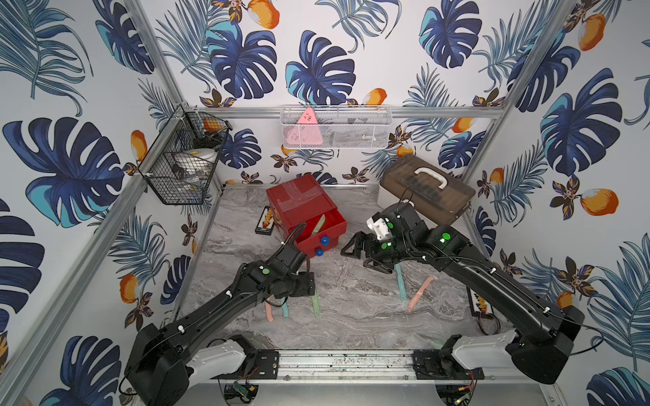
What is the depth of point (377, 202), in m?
1.15
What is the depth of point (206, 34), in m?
0.77
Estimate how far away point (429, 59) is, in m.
0.83
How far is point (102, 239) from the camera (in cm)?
57.8
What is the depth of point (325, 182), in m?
1.28
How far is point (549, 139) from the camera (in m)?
0.77
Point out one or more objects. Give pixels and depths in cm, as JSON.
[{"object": "pink triangle item", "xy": [307, 132], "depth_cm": 89.0}, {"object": "black wire basket", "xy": [180, 165], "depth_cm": 83.3}, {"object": "aluminium front rail", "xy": [295, 365], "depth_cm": 77.3}, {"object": "white object in basket", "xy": [199, 162], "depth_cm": 82.0}]
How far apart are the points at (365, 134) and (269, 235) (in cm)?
56.3
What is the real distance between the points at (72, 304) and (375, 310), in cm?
78.4
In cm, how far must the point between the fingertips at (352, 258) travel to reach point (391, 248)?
14.5
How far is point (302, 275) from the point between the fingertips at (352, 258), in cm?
15.3
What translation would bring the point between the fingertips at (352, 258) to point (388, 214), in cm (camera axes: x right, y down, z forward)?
6.1, -12.2, -15.7
